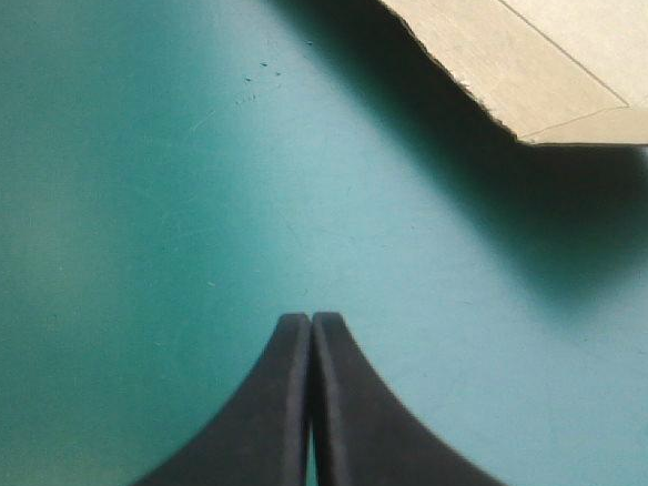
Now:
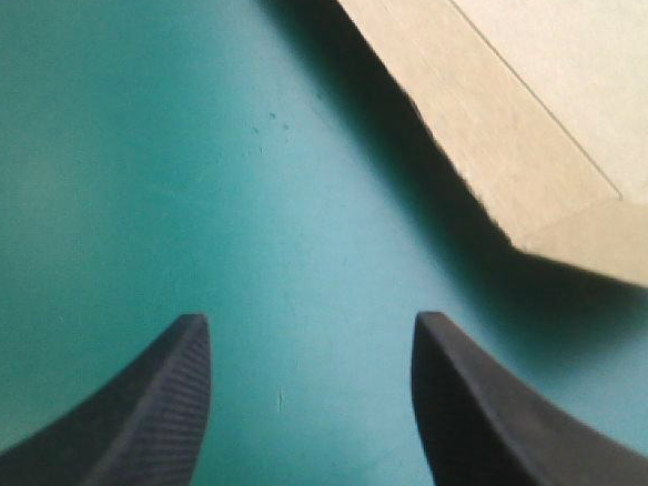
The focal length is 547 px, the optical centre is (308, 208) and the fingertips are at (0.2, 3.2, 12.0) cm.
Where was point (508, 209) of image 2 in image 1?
[511, 110]
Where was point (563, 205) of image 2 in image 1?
[568, 110]
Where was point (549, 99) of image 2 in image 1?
[543, 24]
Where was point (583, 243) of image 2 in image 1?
[592, 130]
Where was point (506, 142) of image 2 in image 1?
[503, 57]
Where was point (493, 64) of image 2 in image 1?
out of view
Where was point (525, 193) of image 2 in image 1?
[527, 98]
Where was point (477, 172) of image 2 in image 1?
[476, 80]
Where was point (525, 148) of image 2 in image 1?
[523, 62]
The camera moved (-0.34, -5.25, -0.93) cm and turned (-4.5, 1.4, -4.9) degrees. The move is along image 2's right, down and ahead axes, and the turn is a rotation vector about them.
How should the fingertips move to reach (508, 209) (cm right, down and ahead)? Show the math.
Match in image 1: (511, 110)
Lens distortion: small
Without the rotation = (511, 110) rotated by (4.5, -1.4, 4.9) degrees = (509, 83)
Disparity in y = 83 - 209 = -126 px
Pixels from centre = 83 - 208 = -125 px
Depth = (focal length * move down - pixels from centre * move ahead) / disparity = (547 * (-5.25) - (-125) * (-0.93)) / (-126) = (-2871.75 - 116.25) / (-126) = -2988 / (-126) = 23.7 cm
Right of the camera = (x - centre x) * depth / focal length = (508 - 308) * 23.7 / 547 = 8.7 cm
Down from the camera = (y - centre y) * depth / focal length = (209 - 208) * 23.7 / 547 = 0.0 cm
Offset = (right, down, depth) - fingertips = (8.7, 0.0, 23.7) - (0.2, 3.2, 12.0) = (8.5, -3.2, 11.7) cm
If I closed now, would that point be between the fingertips? no
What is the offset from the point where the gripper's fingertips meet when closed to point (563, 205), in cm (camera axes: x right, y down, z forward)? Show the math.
Match in image 1: (568, 110)
Lens distortion: small
Without the rotation = (568, 110) rotated by (4.5, -1.4, 4.9) degrees = (565, 89)
Disparity in y = 89 - 205 = -116 px
Pixels from centre = 89 - 208 = -119 px
Depth = (focal length * move down - pixels from centre * move ahead) / disparity = (547 * (-5.25) - (-119) * (-0.93)) / (-116) = (-2871.75 - 110.67) / (-116) = -2982.42 / (-116) = 25.7 cm
Right of the camera: about 11.8 cm
Down from the camera: about -0.1 cm
Offset = (right, down, depth) - fingertips = (11.8, -0.1, 25.7) - (0.2, 3.2, 12.0) = (11.6, -3.3, 13.7) cm
If I closed now, would that point be between the fingertips? no
